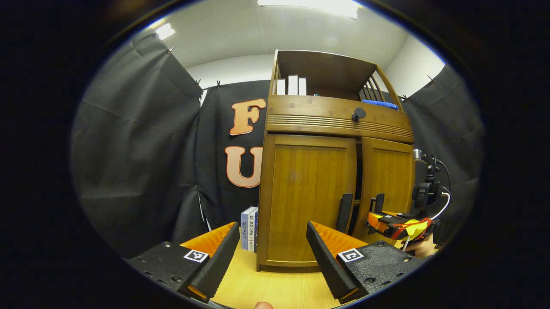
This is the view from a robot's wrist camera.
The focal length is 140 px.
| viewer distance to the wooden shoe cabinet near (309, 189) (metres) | 0.353 |
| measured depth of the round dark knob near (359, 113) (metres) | 0.327 |
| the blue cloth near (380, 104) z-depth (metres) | 0.382 |
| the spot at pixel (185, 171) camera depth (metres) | 0.779 |
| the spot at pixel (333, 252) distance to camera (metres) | 0.076 |
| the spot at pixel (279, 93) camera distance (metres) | 0.509 |
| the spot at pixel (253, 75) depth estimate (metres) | 1.238 |
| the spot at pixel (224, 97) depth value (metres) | 1.033 |
